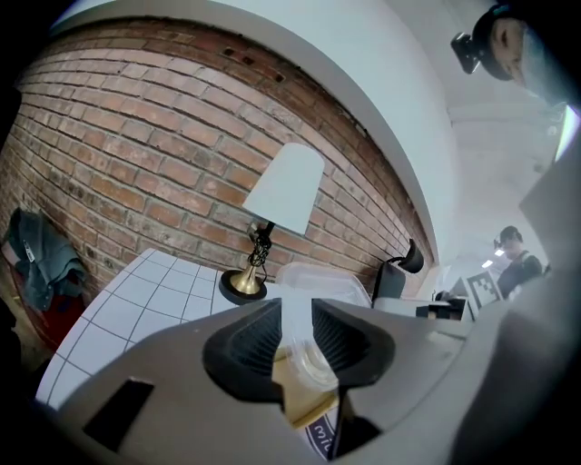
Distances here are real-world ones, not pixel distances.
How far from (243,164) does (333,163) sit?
0.312 meters

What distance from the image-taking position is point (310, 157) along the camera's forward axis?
26.1 centimetres

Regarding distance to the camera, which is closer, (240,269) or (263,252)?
(263,252)

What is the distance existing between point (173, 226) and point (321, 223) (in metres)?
0.480

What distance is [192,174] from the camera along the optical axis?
298 millimetres

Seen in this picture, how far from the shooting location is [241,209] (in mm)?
378

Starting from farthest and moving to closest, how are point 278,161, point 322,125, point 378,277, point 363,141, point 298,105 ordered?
1. point 378,277
2. point 363,141
3. point 322,125
4. point 298,105
5. point 278,161

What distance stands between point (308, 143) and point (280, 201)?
284 mm

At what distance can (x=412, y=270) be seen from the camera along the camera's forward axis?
680mm

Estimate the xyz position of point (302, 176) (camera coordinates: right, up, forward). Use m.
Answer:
(0.022, 0.112, 0.263)

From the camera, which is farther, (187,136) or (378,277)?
(378,277)

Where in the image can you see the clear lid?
(318, 278)

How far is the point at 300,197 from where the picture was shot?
26.8 cm

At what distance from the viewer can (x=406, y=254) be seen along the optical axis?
0.960 m

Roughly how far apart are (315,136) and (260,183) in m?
0.297

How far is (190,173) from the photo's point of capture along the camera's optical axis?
0.968 feet

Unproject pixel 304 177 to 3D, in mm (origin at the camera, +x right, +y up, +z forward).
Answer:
(26, 111, 265)

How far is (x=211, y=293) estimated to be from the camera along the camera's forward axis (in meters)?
0.274
